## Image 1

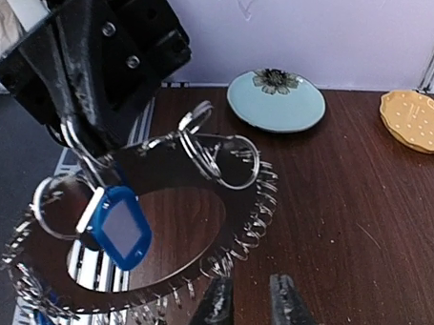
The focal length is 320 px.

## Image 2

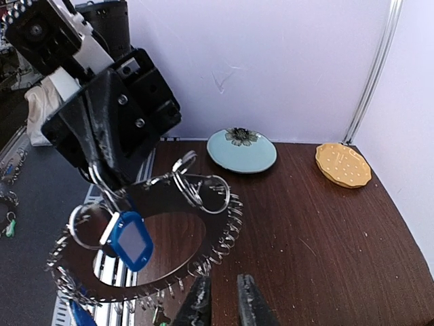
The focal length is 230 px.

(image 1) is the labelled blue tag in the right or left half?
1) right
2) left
2
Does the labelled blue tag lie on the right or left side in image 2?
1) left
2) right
1
